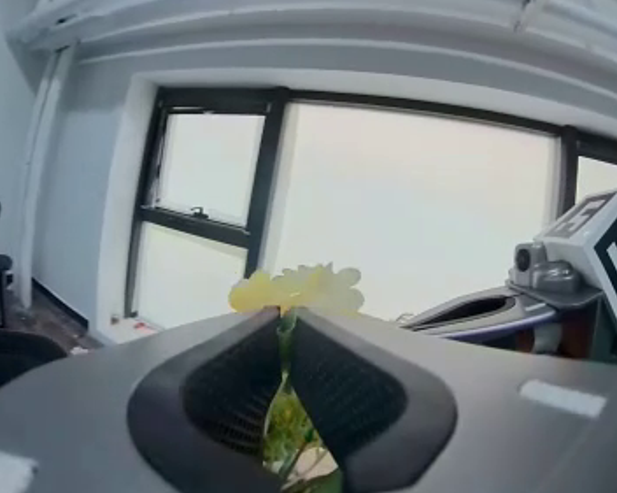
The photo places point <212, 50> at a depth of 4 feet.
Measured point to point, point <304, 223> and point <212, 50> are 4 feet apart.
The camera sees point <88, 241> at a depth of 5 feet.
